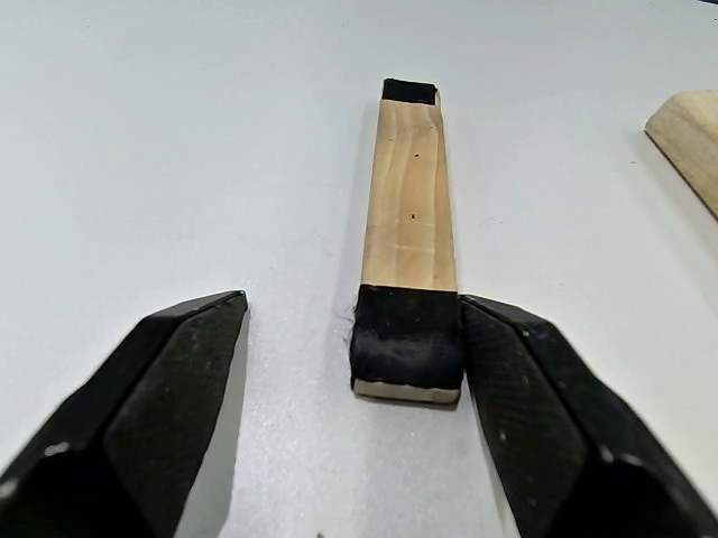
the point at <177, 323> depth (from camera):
6.8 centimetres.
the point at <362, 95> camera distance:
15.7 centimetres.
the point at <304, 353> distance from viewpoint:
9.5 centimetres.
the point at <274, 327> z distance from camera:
9.9 centimetres.
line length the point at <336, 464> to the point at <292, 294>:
4.9 centimetres.
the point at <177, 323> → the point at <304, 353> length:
3.6 centimetres.
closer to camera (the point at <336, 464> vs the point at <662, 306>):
The point at <336, 464>.
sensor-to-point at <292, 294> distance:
10.5 centimetres.
